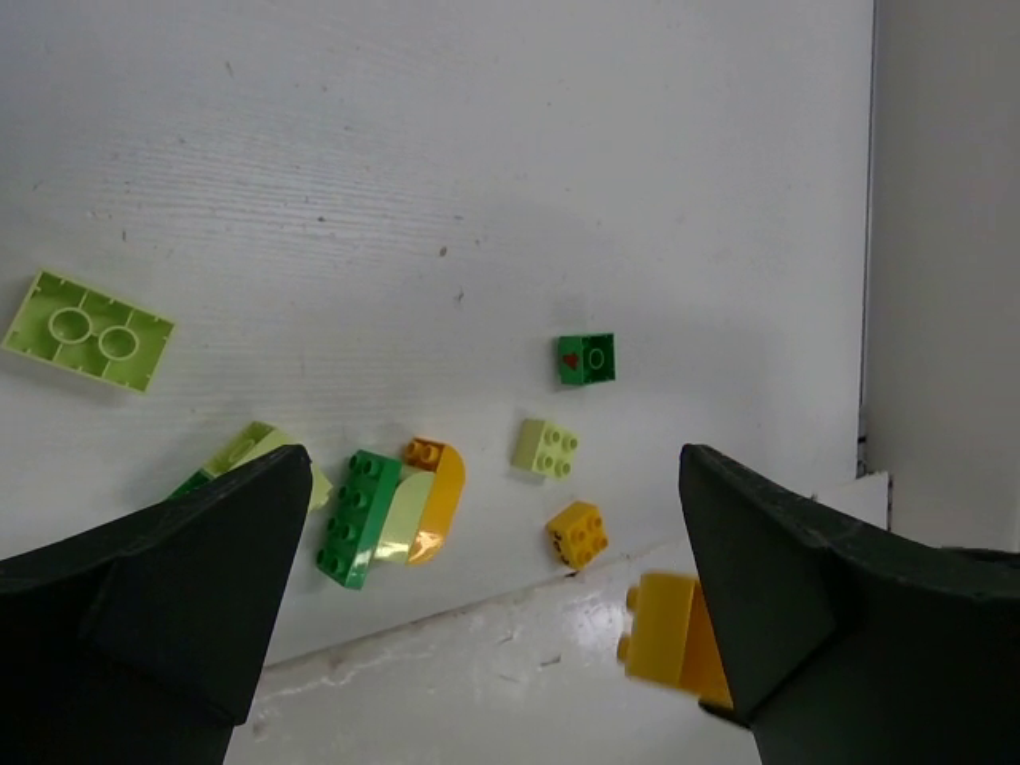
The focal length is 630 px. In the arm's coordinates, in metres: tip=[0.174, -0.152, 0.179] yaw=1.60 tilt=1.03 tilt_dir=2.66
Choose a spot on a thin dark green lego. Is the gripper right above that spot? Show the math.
Thin dark green lego: pixel (356, 525)
Spot straight below the gripper: (262, 414)
Error right in the image: about 0.035 m
Error up in the image: about -0.054 m
Image right, in the arm's axes = (cos(yaw), sin(yaw)) = (cos(1.60), sin(1.60)) = (-0.029, 1.000)
Image up, in the arm's axes = (-sin(yaw), cos(yaw)) = (-1.000, -0.029)
Move = error right * image right + error up * image up = 0.035 * (-0.029, 1.000) + (-0.054) * (-1.000, -0.029) = (0.053, 0.037) m
Goal = tip + move = (0.174, -0.152) + (0.053, 0.037) = (0.227, -0.115) m
Length of the move = sqrt(0.053^2 + 0.037^2) = 0.065 m
Lined up (within 0.02 m)? 0.065 >= 0.02, so no
